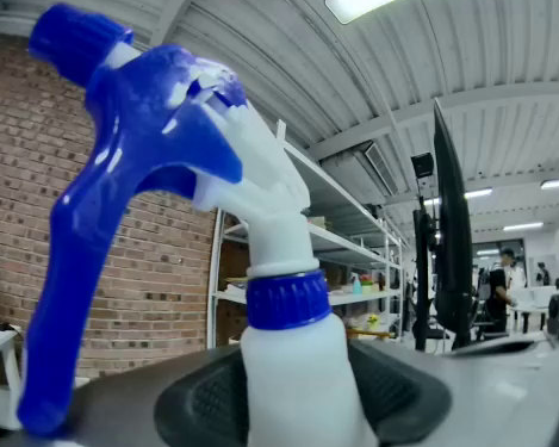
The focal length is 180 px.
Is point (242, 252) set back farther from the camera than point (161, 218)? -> yes
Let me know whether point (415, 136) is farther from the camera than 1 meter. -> yes
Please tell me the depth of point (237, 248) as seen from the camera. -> approximately 1.34 meters
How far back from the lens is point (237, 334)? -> approximately 1.15 meters
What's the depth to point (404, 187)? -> approximately 2.91 meters
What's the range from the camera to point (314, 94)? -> approximately 1.75 meters
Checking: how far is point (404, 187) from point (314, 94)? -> approximately 2.37 meters
